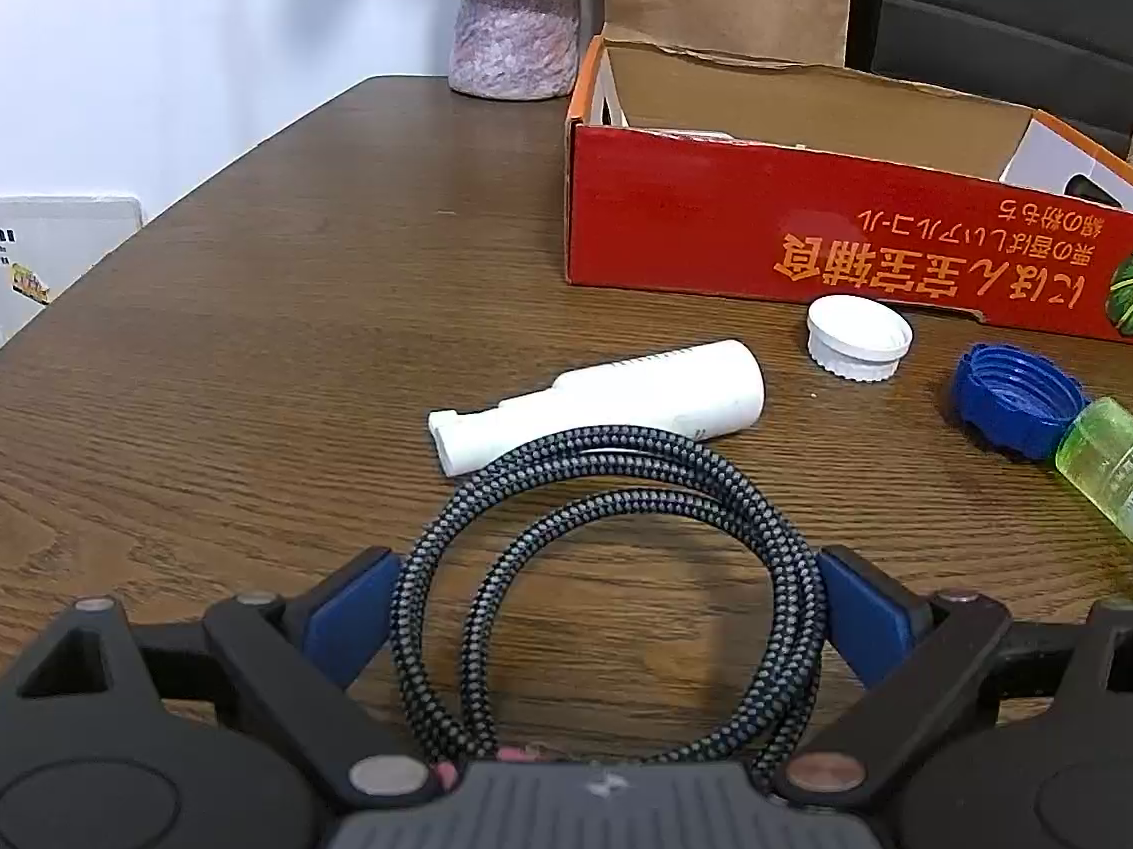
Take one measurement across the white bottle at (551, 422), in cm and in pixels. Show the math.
True size ≈ 9.7 cm
Endpoints: (434, 446), (763, 380)
Apparent size = sqrt((763 - 434)^2 + (446 - 380)^2) = 336 px
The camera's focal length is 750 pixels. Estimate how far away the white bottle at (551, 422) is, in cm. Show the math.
Depth = focal length * true size / apparent size = 750 * 9.7 / 336 = 21.7 cm
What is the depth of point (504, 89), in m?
0.555
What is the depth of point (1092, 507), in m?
0.214
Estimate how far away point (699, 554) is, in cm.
19.2
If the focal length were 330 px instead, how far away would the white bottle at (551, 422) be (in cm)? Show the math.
Depth = focal length * true size / apparent size = 330 * 9.7 / 336 = 9.5 cm
